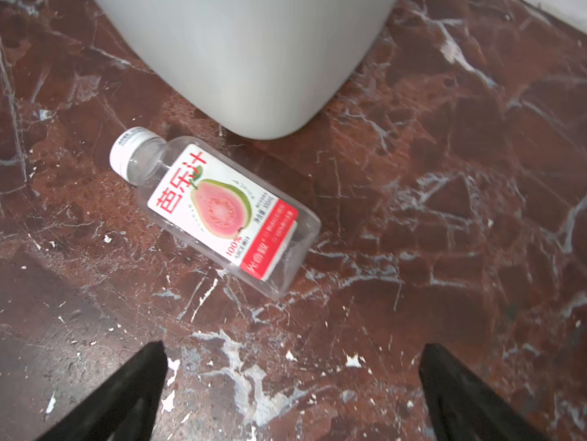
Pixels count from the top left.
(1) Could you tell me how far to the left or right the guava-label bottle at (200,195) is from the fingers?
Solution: 5.9 centimeters left.
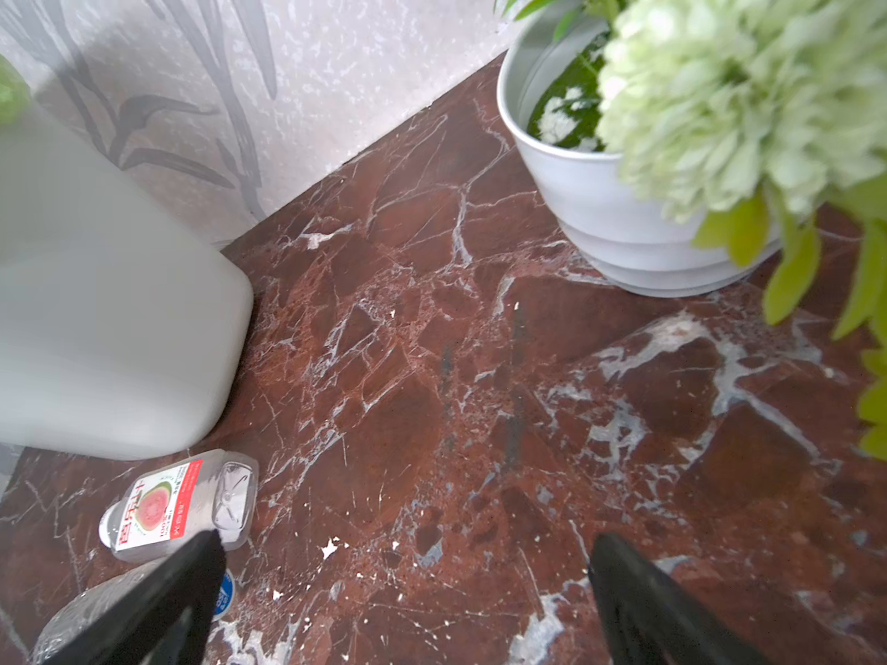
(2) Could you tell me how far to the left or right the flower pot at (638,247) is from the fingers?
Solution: 10.1 centimeters right.
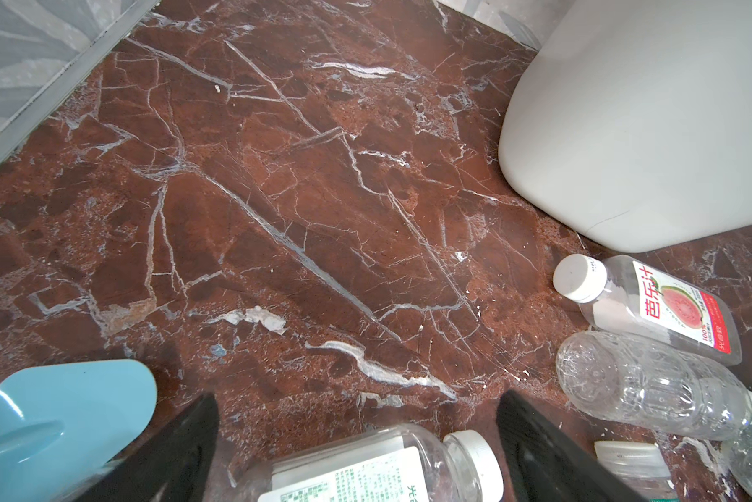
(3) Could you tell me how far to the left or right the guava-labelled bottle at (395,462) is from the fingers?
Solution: 2.3 centimeters right.
